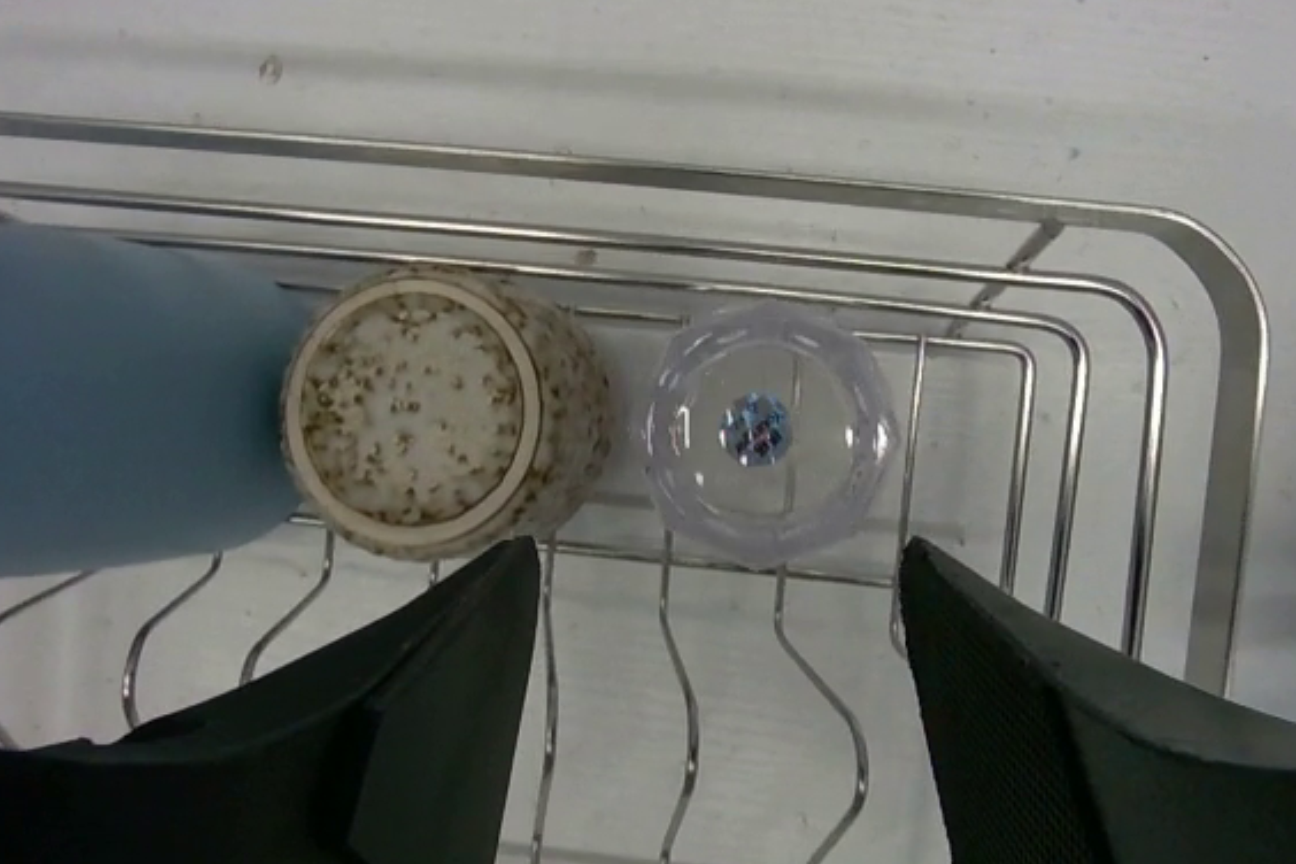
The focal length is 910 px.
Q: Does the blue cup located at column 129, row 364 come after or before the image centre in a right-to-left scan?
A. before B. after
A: B
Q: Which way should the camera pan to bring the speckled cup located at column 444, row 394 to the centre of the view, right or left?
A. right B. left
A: B
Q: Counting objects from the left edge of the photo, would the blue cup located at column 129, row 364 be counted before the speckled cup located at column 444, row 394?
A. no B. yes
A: B
